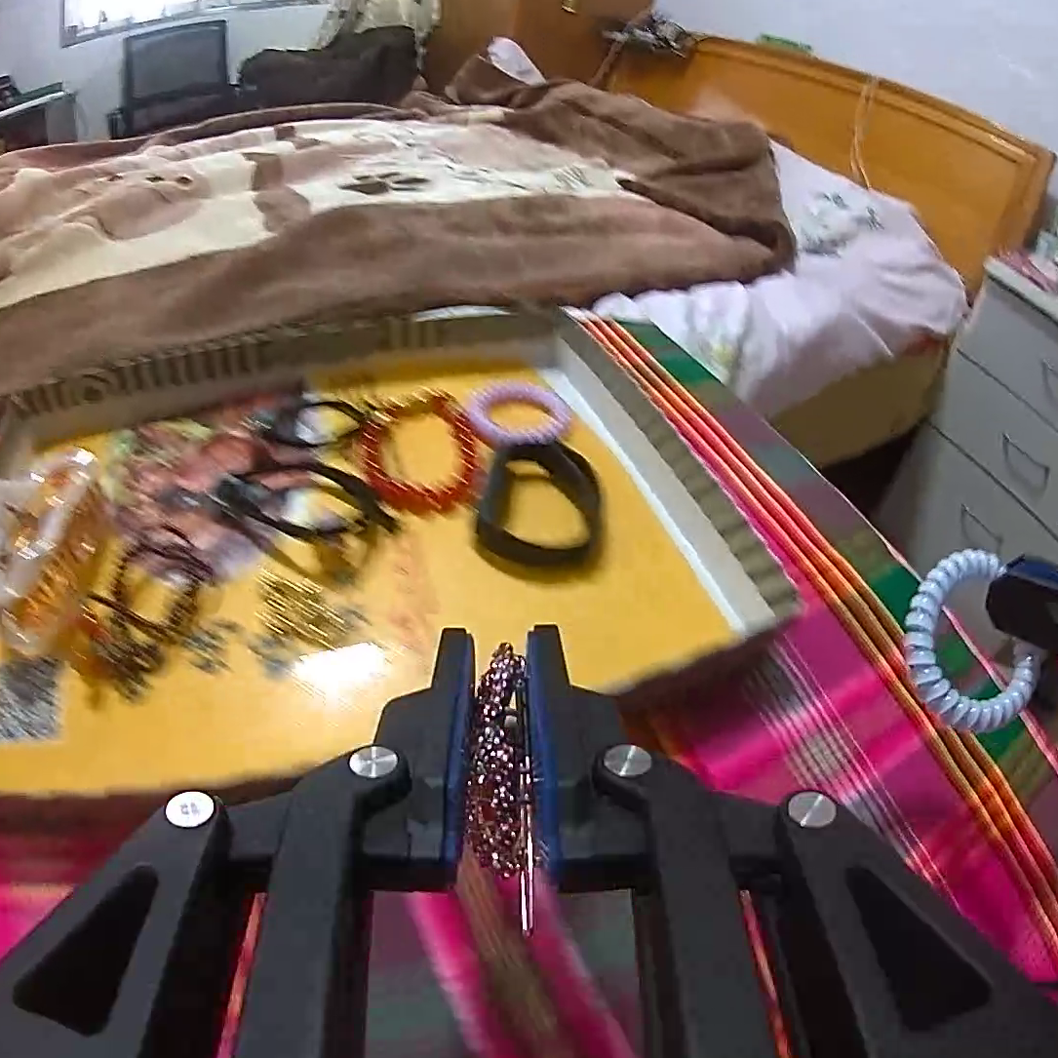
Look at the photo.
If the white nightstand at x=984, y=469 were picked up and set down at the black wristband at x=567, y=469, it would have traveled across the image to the left.
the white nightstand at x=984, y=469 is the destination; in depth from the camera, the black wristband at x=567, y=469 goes farther
